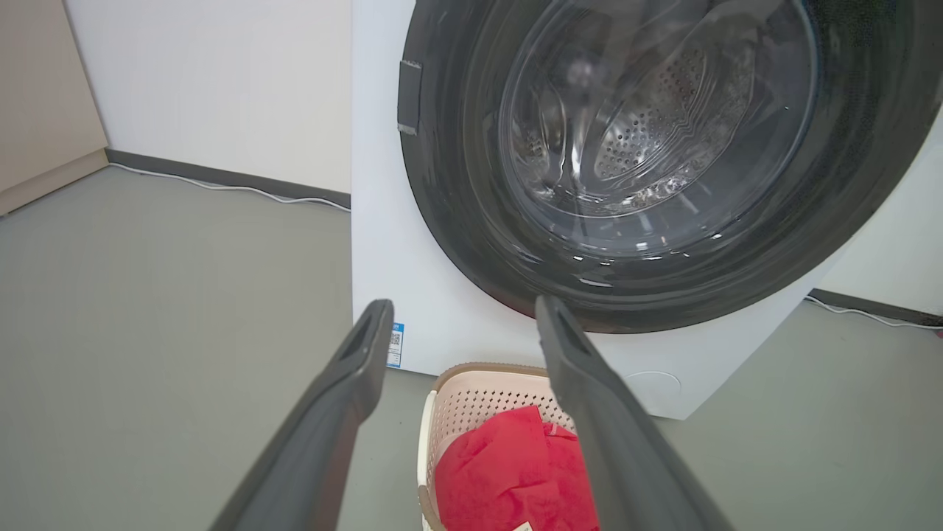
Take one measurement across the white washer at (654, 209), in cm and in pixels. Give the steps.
Actual size ≈ 60.1 cm
Edge pixels: (353, 209), (873, 209)
Size in the image = 873 − 353 = 520 px
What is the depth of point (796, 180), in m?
0.386
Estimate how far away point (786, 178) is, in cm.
39.1
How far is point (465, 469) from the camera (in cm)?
50.3
